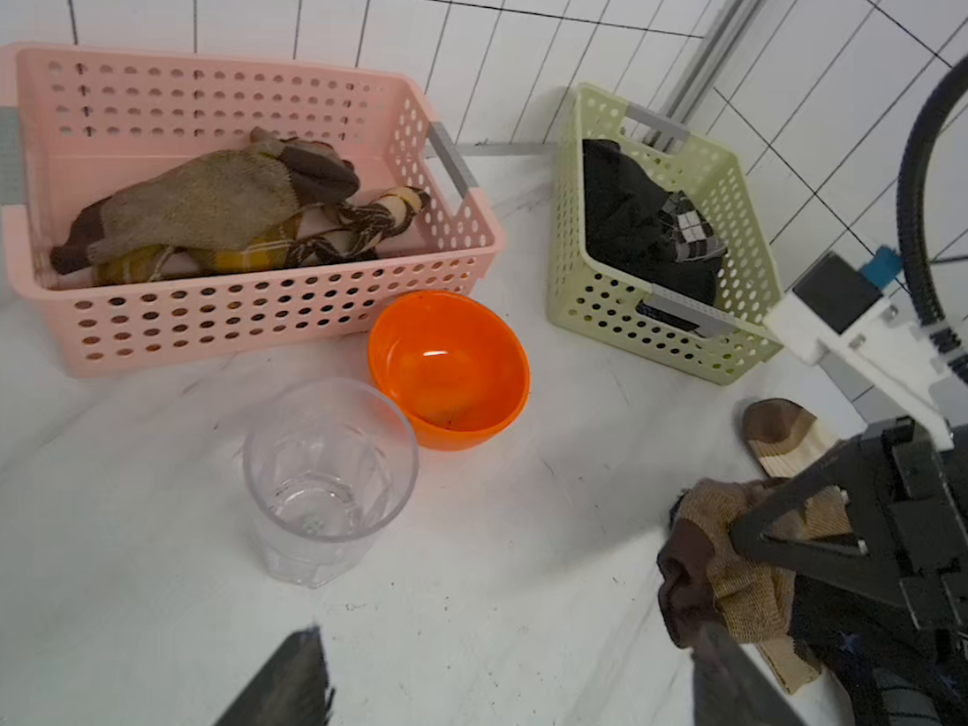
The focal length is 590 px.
(1) State the distance between the gripper fingertips and the orange bowl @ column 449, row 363. No need to be exact. Use a full sentence.
Solution: Distance from the claw tips to the orange bowl is estimated at 342 mm.
